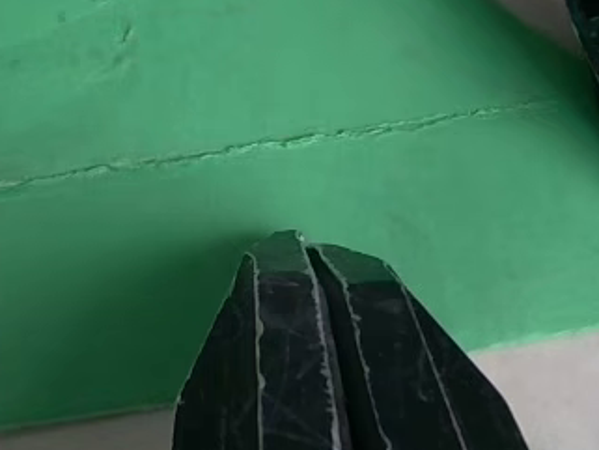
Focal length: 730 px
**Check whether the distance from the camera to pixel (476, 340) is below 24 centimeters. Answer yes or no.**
yes

